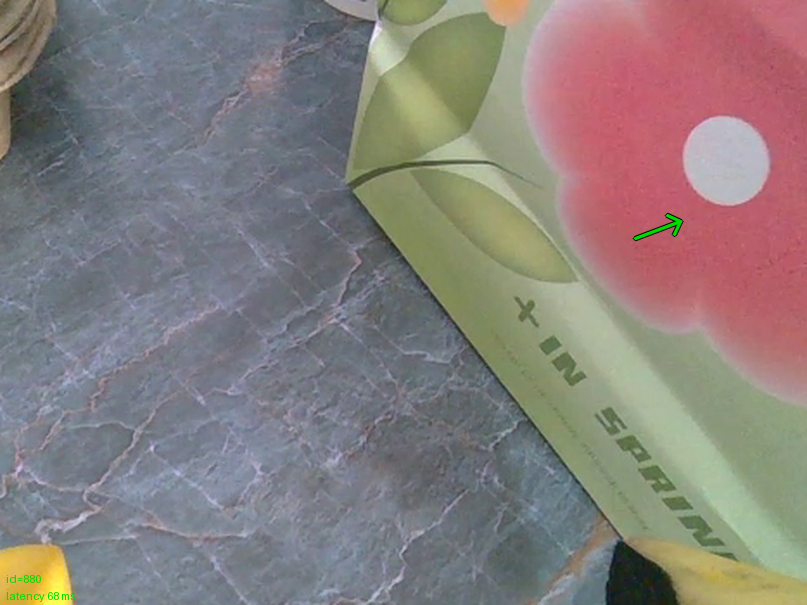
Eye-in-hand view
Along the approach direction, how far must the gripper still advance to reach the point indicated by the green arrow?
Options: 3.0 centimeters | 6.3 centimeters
3.0 centimeters
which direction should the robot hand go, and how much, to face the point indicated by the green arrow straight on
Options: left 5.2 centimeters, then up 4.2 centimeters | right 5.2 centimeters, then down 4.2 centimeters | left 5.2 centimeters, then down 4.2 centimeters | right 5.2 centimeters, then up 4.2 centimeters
right 5.2 centimeters, then up 4.2 centimeters
